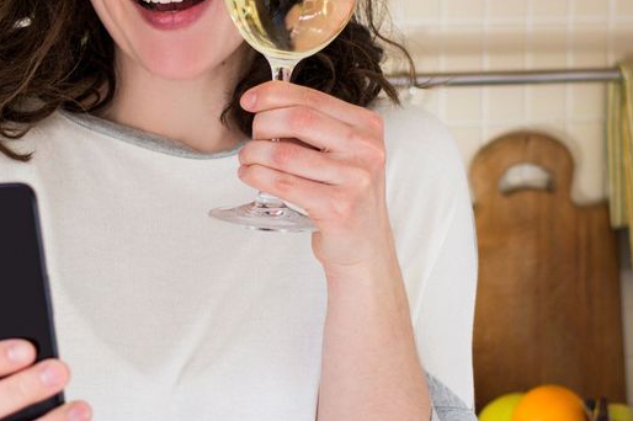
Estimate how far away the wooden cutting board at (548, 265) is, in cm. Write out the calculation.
Edge pixels: (545, 131), (550, 384)
Physical size ≈ 34.0 cm
Size in pixels = √((550 - 545)² + (384 - 131)²) = 253 px
Focal length ≈ 1490 px
Depth = focal length · physical size / size in pixels = 1490 · 34.0 / 253 = 200.2 cm
